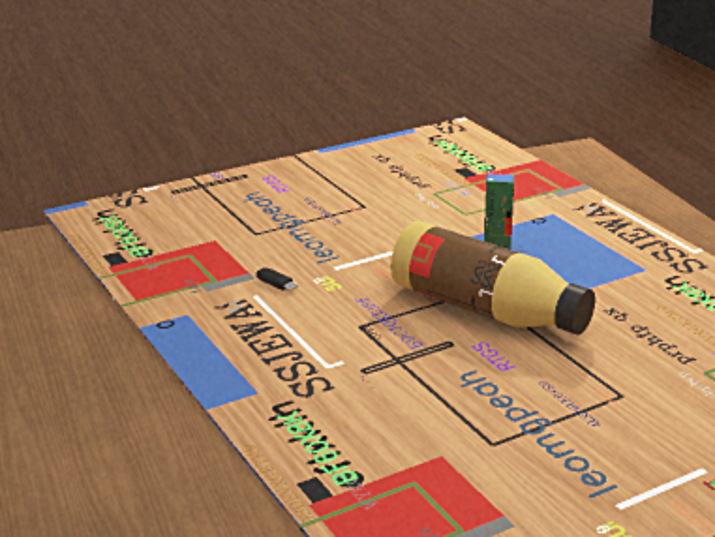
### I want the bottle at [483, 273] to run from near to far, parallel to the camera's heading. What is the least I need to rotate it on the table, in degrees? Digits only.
52

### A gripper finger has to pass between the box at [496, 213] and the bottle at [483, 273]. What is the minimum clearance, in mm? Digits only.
41

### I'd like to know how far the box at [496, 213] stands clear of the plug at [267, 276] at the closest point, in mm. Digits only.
139

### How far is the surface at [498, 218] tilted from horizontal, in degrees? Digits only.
90

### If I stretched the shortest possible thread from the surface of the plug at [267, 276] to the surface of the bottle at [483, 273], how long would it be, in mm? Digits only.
65

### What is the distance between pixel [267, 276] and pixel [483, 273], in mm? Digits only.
156

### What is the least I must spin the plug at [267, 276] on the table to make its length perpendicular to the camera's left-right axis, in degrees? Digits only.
48

